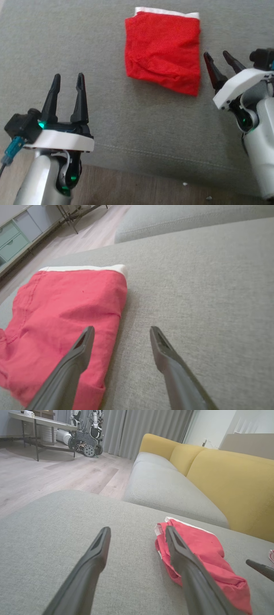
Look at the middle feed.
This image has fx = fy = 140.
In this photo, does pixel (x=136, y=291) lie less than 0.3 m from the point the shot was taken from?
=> Yep.
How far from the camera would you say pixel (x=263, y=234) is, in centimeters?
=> I'd estimate 20.2 cm.
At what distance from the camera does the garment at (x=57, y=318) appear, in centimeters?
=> Approximately 13.6 cm.
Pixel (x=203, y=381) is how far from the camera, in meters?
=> 0.108 m.
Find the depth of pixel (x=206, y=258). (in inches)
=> That's 7.8 in.
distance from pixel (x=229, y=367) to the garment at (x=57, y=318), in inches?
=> approx 6.2 in
